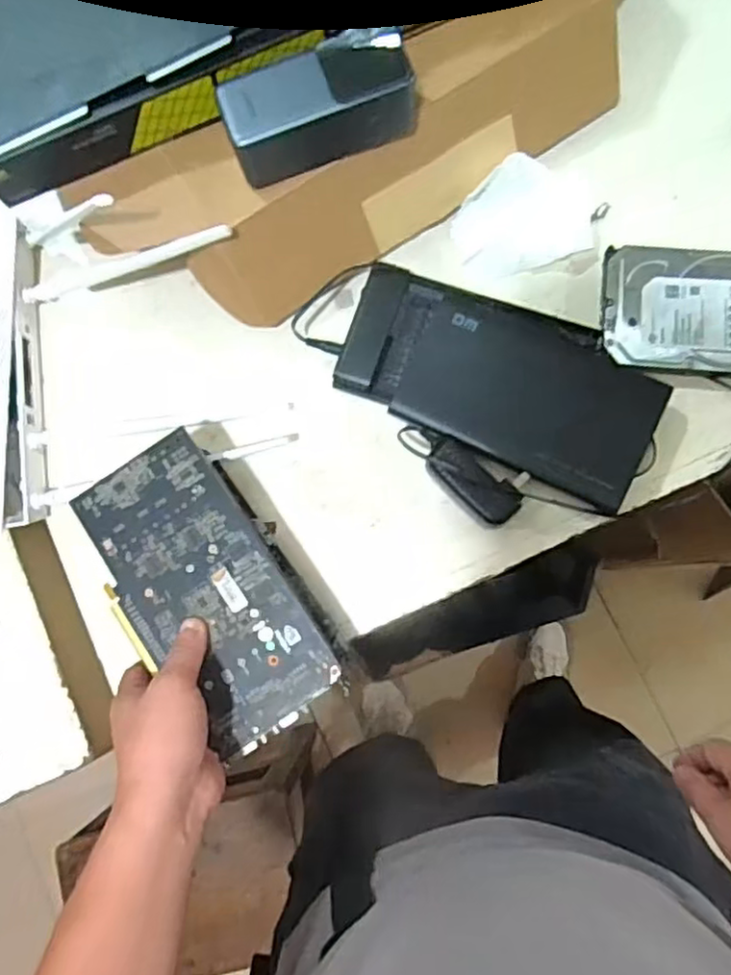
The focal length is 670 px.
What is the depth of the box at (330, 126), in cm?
45.7
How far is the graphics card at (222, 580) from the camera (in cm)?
48.3
